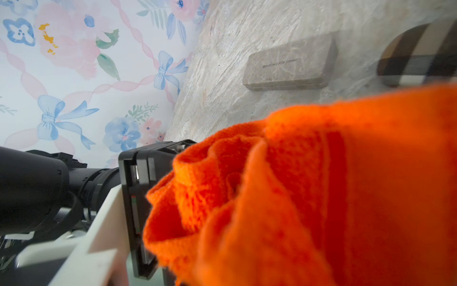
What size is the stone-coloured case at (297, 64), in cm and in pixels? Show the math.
True span ~ 16.4 cm
Opposite edges: (244, 73), (335, 59)
Span in pixels = sqrt((335 - 244)**2 + (73 - 59)**2) = 92 px
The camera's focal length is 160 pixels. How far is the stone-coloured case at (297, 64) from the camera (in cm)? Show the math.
Depth = focal length * true span / span in pixels = 160 * 16.4 / 92 = 28.5 cm
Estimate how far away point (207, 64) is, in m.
0.553
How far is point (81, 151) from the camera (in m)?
0.599
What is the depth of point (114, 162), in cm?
67.8
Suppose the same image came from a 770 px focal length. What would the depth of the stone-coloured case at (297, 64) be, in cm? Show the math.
Depth = focal length * true span / span in pixels = 770 * 16.4 / 92 = 137.3 cm
